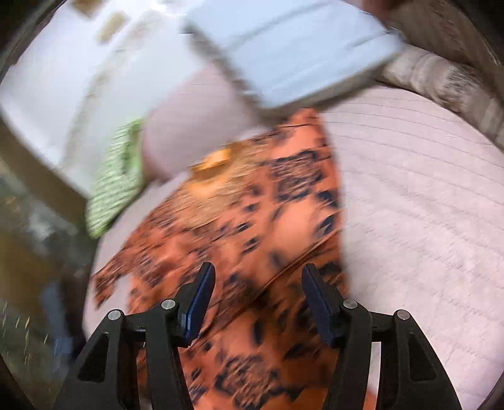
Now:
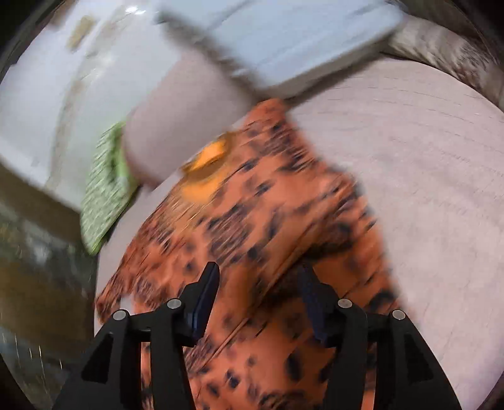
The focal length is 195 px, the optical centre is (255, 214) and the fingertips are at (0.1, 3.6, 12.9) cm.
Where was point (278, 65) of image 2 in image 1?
[282, 90]
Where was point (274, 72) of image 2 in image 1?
[277, 96]
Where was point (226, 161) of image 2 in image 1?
[231, 166]
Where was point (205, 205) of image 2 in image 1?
[208, 201]
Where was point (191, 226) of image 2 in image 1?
[194, 216]
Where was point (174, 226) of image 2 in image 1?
[179, 215]
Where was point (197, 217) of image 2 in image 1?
[201, 210]
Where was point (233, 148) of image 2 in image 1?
[240, 155]
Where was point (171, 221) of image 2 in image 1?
[177, 210]
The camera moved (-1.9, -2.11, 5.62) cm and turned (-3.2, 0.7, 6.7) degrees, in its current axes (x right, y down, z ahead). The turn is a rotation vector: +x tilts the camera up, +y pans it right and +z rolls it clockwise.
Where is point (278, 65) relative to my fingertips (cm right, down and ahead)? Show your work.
In image 1: (282, 90)
Lens distortion: too large to triangulate
Depth by eye ≈ 21.5 cm
Right of the camera ≈ 3.4 cm
Down from the camera ≈ -21.1 cm
From the fingertips = (right, down, depth) - fingertips = (3.4, -21.1, 21.5) - (0.1, 3.6, 12.9) = (3.3, -24.7, 8.6) cm
Is that point where the fingertips would close? no
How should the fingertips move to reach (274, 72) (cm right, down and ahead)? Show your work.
In image 1: (277, 96)
Lens distortion: too large to triangulate
Depth by eye ≈ 22.0 cm
Right of the camera ≈ 2.8 cm
Down from the camera ≈ -20.0 cm
From the fingertips = (right, down, depth) - fingertips = (2.8, -20.0, 22.0) - (0.1, 3.6, 12.9) = (2.7, -23.6, 9.1) cm
Is that point where the fingertips would close? no
